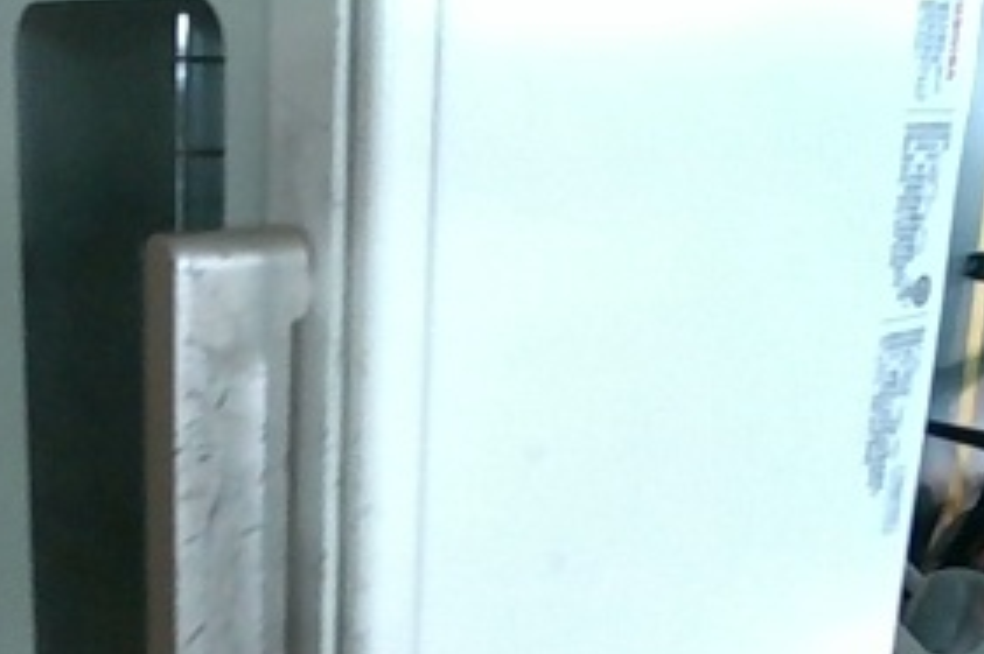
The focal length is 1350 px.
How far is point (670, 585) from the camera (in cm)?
29.8
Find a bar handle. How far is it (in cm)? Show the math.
Pixel: (215, 571)
Opposite edges: (148, 577), (285, 577)
Span in pixels = 285 - 148 = 137 px
Physical span ≈ 2.5 cm
Distance from the camera = focal length · physical span / span in pixels = 1350 · 2.5 / 137 = 24.6 cm
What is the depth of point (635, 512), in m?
0.28
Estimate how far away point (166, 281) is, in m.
0.22
